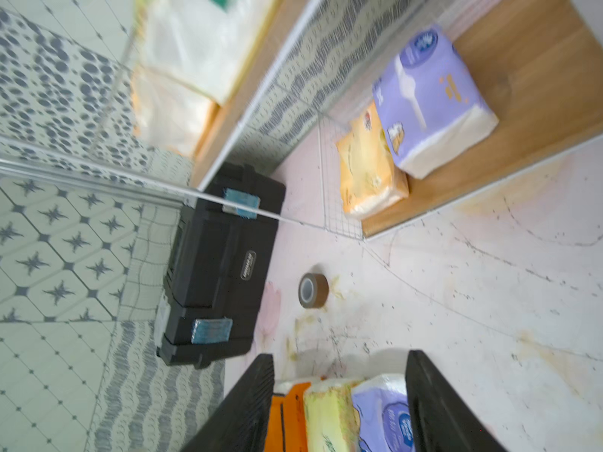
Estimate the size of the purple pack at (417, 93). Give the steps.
Actual size ≈ 13.2 cm
Opposite edges: (395, 56), (455, 156)
Size in the image = √((455 - 395)² + (156 - 56)²) = 117 px
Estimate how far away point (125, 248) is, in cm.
69.1
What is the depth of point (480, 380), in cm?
24.4
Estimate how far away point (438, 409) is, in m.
0.068
